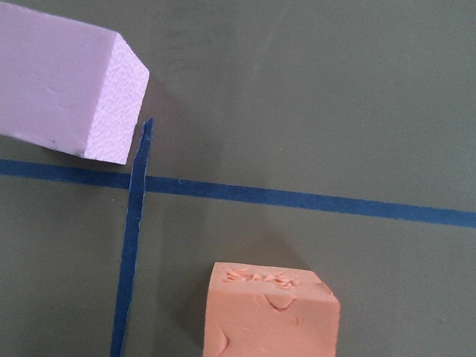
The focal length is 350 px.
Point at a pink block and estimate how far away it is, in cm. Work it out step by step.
Position in the image: (73, 79)
Edge pixels: (47, 147), (79, 21)
Apparent size = sqrt((79 - 47)^2 + (147 - 21)^2) = 130 px
Actual size: about 5.9 cm
Depth = focal length * actual size / apparent size = 350 * 5.9 / 130 = 15.9 cm
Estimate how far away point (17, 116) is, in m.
0.157
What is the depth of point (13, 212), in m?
0.214
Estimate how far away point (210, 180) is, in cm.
21.7
